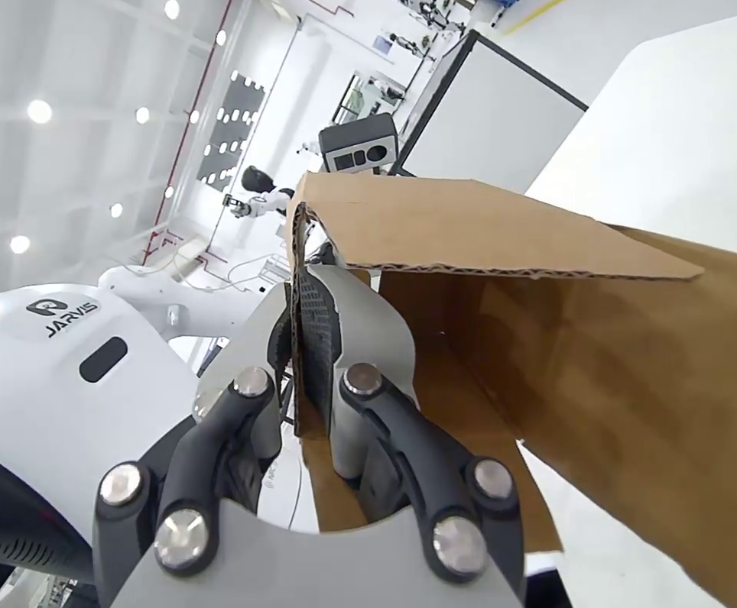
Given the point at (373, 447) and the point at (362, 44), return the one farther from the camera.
The point at (362, 44) sits farther back.

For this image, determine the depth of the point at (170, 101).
Looks like 5.40m.

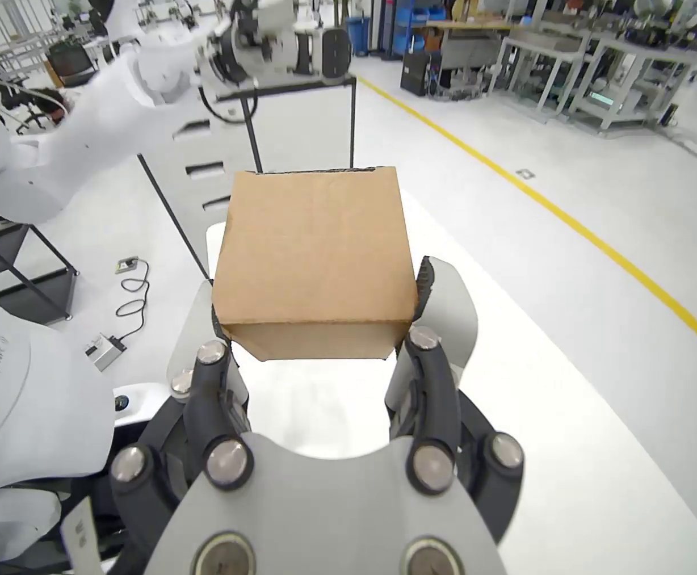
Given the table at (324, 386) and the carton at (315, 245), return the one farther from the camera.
The table sits farther back.

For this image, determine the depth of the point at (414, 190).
Looks like 2.01m.

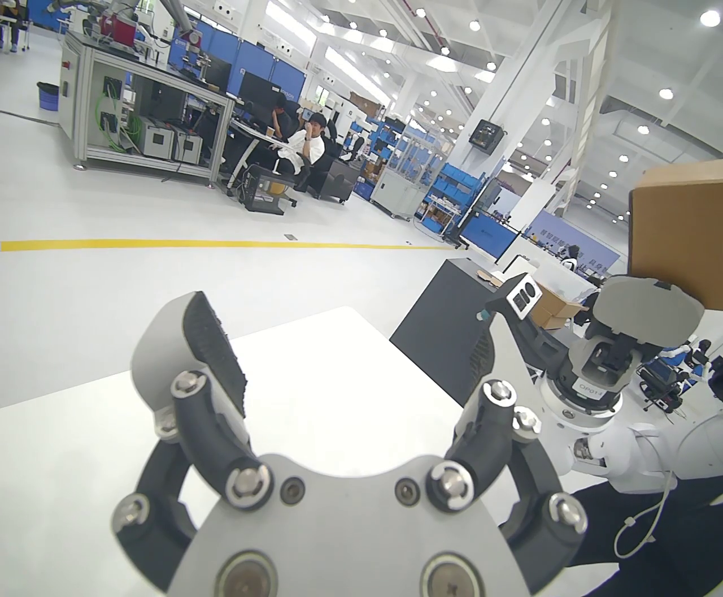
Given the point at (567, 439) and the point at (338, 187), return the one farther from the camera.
The point at (338, 187) sits farther back.

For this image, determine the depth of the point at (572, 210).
Looks like 6.92m.

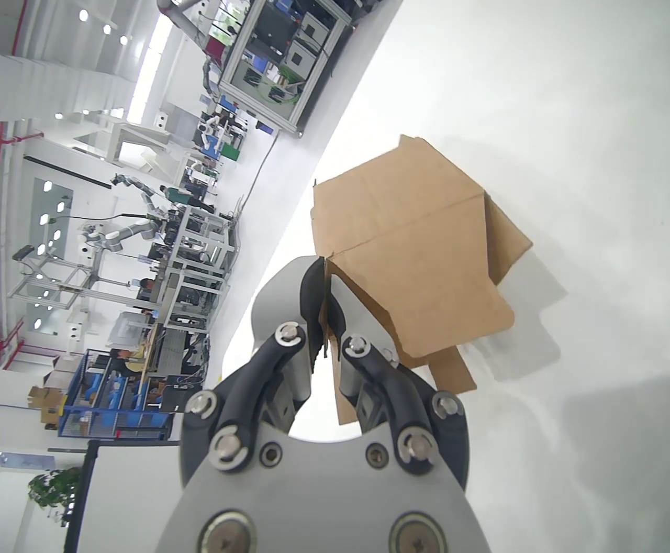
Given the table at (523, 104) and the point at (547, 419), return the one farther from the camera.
The table at (523, 104) sits farther back.

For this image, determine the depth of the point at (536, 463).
Looks like 0.11m.

